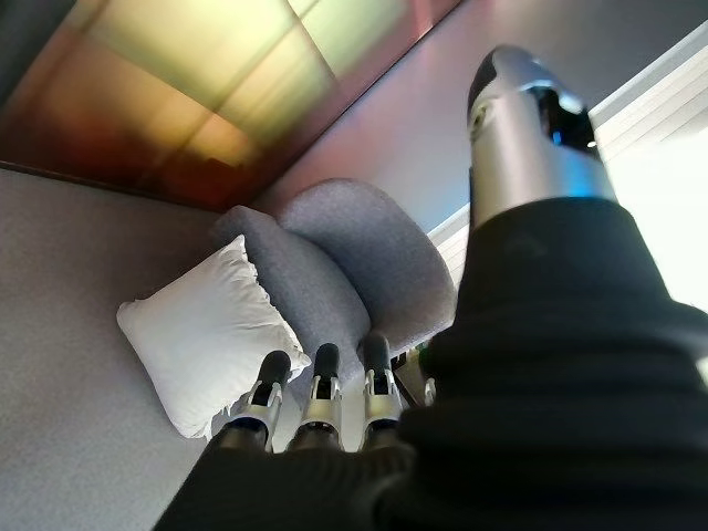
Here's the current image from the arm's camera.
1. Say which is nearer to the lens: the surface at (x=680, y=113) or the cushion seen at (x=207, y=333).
The cushion seen at (x=207, y=333)
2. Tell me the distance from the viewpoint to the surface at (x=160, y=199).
138.0 centimetres
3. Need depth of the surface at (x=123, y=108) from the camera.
103.2 centimetres
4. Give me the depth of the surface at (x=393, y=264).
149.6 centimetres
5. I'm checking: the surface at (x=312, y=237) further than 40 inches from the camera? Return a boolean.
True
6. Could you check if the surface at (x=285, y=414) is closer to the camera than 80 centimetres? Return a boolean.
False
